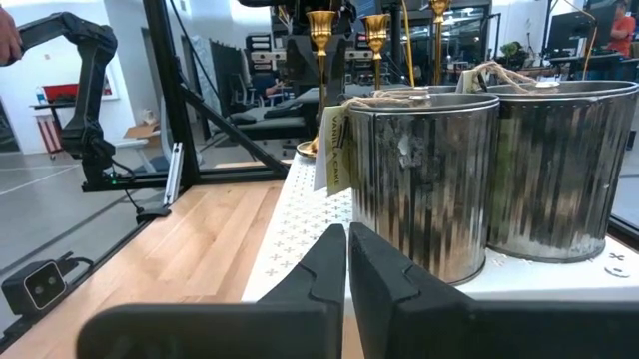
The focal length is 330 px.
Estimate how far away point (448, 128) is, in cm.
13.8
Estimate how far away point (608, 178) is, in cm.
16.1
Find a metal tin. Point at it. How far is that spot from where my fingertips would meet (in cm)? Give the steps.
Where the fingertips would meet: at (349, 237), depth ≈ 10.9 cm
Metal tin: at (424, 148), depth ≈ 14.2 cm
Ahead = object depth - fingertip depth = 14.2 - 10.9 = 3.3 cm
Right of the fingertips ≈ 3.6 cm
Down from the fingertips ≈ -3.3 cm
Distance = √(ahead² + right² + down²) = √(3.3² + 3.6² + (-3.3)²) = 5.9 cm
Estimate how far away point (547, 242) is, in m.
0.17
